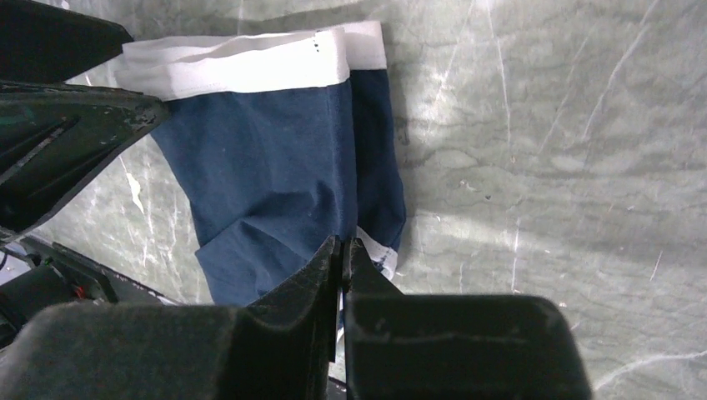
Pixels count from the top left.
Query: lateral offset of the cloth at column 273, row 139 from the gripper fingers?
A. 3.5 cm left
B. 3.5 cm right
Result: A
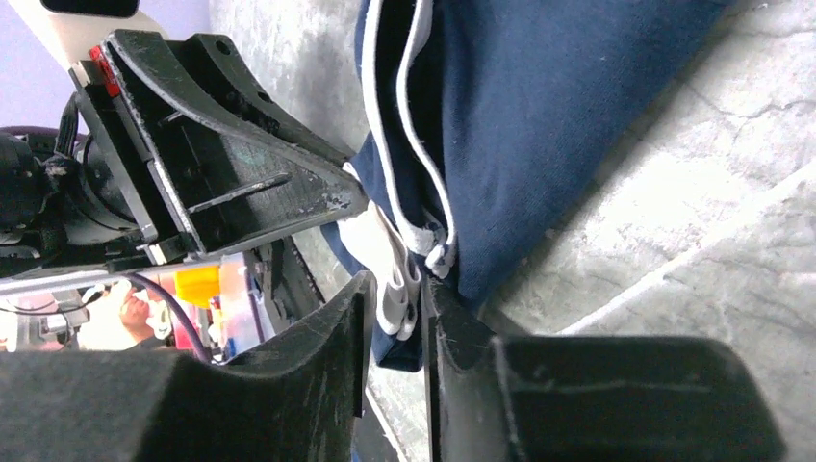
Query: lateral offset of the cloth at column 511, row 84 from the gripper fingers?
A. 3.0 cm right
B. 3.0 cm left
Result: A
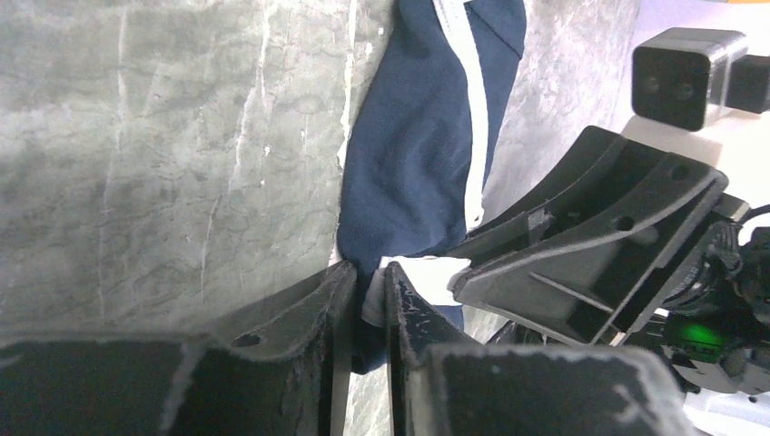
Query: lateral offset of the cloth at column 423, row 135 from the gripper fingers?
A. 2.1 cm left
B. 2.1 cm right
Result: B
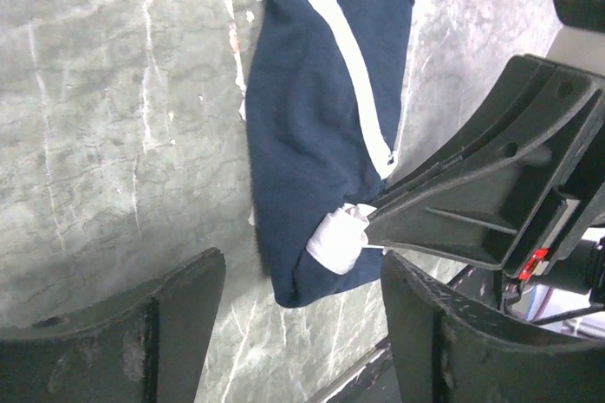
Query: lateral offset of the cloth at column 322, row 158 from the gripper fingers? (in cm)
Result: 1.0 cm right
